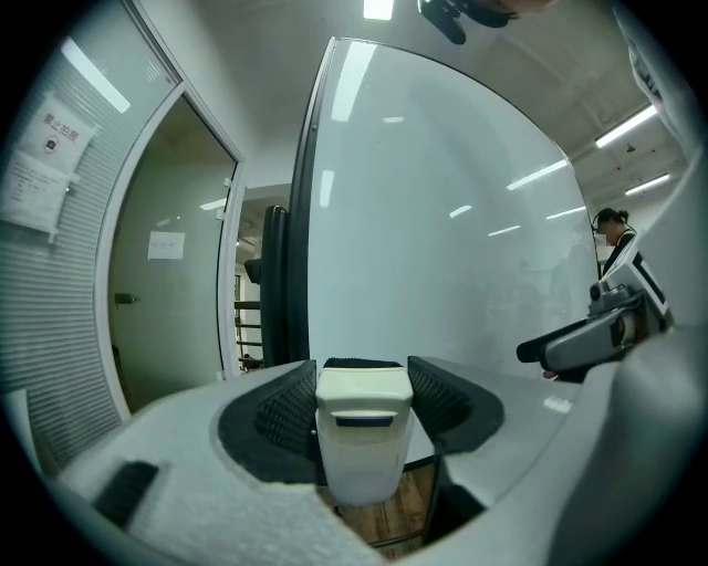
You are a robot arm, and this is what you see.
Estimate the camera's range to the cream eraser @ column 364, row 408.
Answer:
6.9 cm.
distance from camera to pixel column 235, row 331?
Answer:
125.3 cm.
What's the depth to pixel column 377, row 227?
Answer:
16.0 cm.
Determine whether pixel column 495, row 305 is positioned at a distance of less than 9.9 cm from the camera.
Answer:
Nope.
